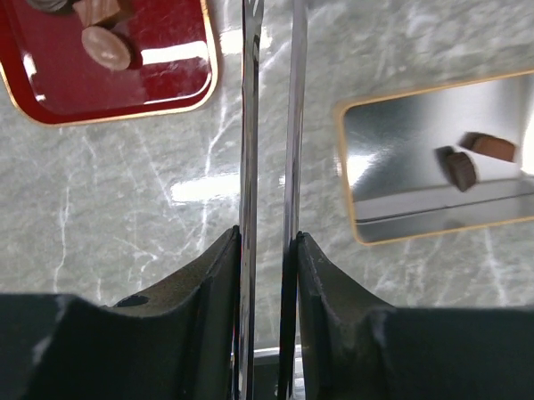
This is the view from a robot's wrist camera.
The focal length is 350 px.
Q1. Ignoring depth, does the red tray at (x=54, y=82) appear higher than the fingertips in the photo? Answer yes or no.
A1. yes

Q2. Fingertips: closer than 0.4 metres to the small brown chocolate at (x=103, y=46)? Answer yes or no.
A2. yes

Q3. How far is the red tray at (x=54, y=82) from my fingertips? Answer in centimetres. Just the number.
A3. 25.8

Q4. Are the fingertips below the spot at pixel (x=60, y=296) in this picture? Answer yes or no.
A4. no

